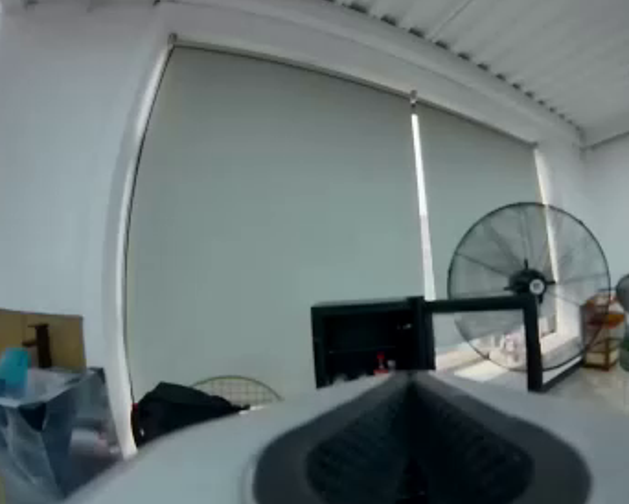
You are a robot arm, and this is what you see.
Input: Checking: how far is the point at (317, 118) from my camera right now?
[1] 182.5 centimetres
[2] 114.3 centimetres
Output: 1
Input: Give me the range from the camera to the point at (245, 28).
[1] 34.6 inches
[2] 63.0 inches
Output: 2
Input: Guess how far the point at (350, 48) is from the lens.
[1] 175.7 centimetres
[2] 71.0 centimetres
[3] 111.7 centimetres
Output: 1
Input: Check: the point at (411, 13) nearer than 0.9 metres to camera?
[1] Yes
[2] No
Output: 2
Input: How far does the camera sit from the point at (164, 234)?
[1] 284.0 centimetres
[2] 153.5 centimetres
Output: 2
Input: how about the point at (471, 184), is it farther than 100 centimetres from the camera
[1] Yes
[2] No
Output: 1
